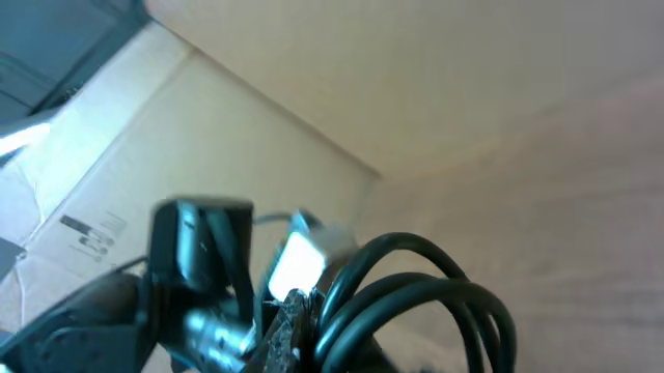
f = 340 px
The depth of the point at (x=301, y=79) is 80 centimetres.
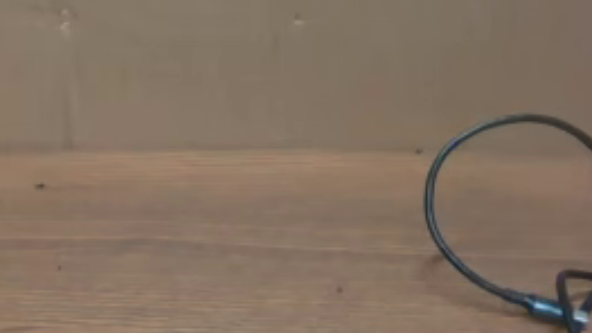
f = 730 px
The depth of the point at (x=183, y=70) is 61 centimetres.
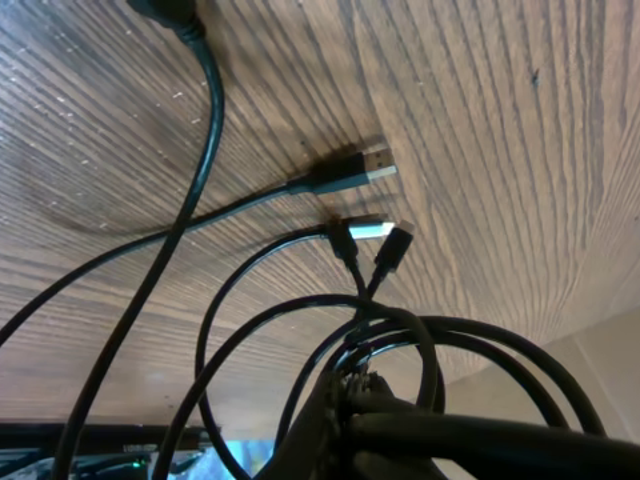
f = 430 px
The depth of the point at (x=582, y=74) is 19 centimetres.
